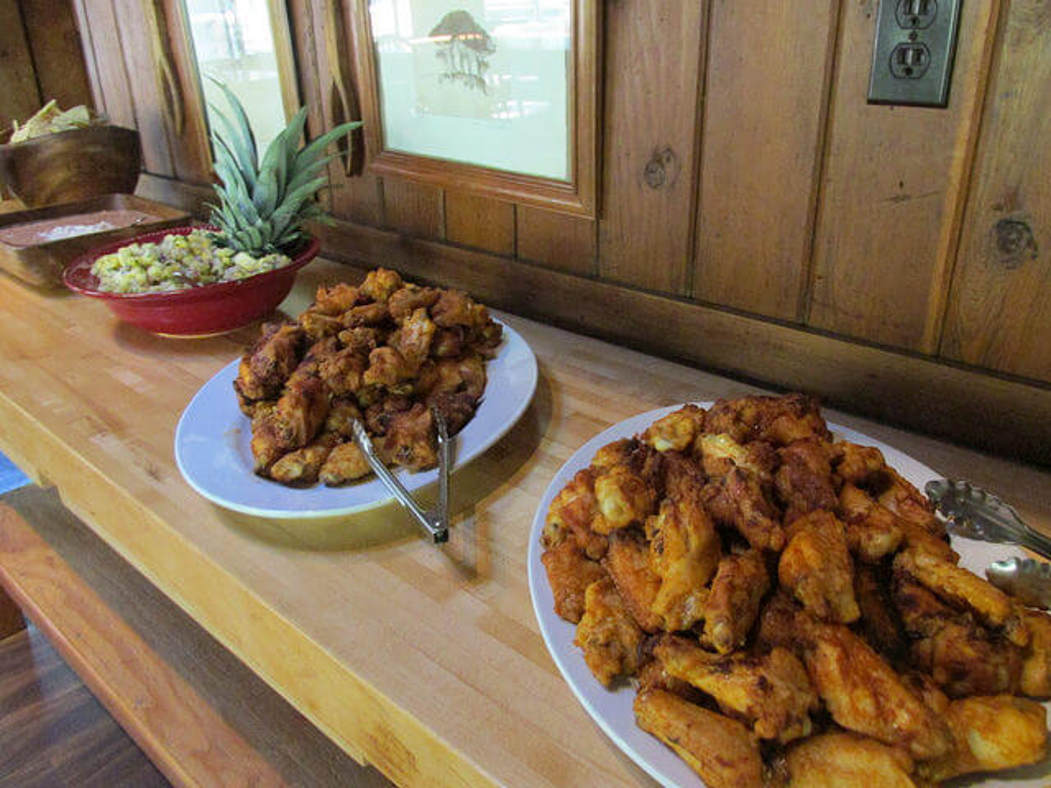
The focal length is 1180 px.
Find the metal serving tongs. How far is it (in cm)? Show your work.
Position in the image: (399, 490)
Edge pixels: (355, 419), (447, 540)
Apparent size = √((447 − 355)² + (540 − 419)²) = 152 px
Actual size ≈ 13.1 cm
Distance = focal length × actual size ÷ apparent size = 1180 × 13.1 ÷ 152 = 101.7 cm
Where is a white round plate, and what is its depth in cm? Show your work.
Position in the image: (265, 498)
Edge pixels: (183, 471), (527, 406)
Apparent size = √((527 − 183)² + (471 − 406)²) = 350 px
Actual size ≈ 33.2 cm
Distance = focal length × actual size ÷ apparent size = 1180 × 33.2 ÷ 350 = 111.9 cm
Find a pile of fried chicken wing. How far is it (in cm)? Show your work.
Position in the image: (365, 380)
Edge pixels: (253, 429), (493, 320)
Apparent size = √((493 − 253)² + (429 − 320)²) = 264 px
Actual size ≈ 25.9 cm
Distance = focal length × actual size ÷ apparent size = 1180 × 25.9 ÷ 264 = 115.8 cm
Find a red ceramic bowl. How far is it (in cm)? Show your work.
Position in the image: (191, 299)
Edge pixels: (63, 279), (286, 293)
Apparent size = √((286 − 63)² + (293 − 279)²) = 223 px
Actual size ≈ 27.1 cm
Distance = focal length × actual size ÷ apparent size = 1180 × 27.1 ÷ 223 = 143.4 cm
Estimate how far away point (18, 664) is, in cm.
166.9
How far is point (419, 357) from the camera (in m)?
1.171
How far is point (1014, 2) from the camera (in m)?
0.994
